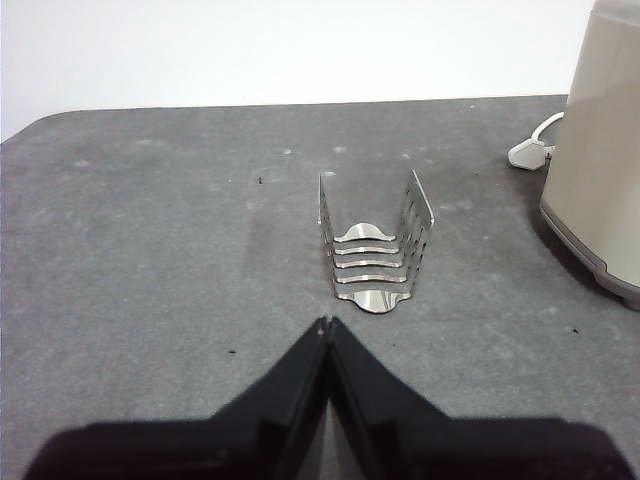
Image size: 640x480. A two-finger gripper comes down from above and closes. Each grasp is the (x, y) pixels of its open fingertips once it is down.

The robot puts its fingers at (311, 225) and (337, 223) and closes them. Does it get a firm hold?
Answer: Yes

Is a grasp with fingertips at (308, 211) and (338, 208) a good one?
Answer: Yes

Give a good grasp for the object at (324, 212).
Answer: [[308, 232], [343, 230]]

